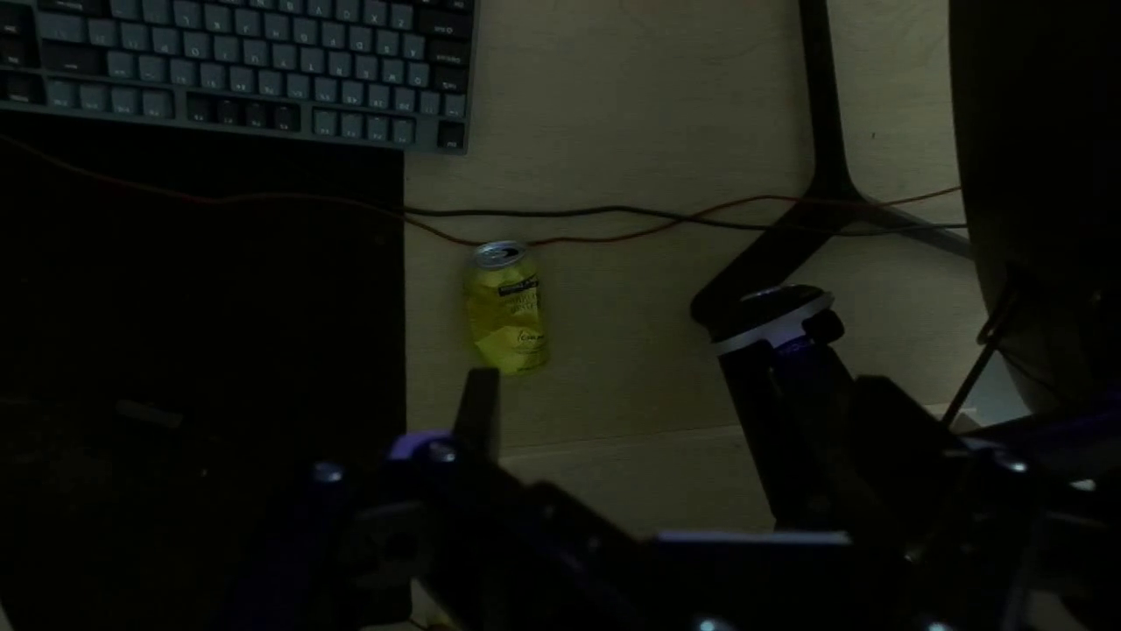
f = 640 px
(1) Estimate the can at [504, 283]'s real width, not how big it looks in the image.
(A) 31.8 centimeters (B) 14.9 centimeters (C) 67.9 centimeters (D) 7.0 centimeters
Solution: (D)
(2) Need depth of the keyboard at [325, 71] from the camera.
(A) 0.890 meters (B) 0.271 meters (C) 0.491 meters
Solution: (C)
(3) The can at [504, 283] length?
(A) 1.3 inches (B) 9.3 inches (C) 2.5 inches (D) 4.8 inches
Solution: (D)
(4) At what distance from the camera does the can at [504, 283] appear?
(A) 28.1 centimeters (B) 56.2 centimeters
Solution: (B)
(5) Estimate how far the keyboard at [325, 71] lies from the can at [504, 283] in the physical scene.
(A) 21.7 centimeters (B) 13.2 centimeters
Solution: (A)
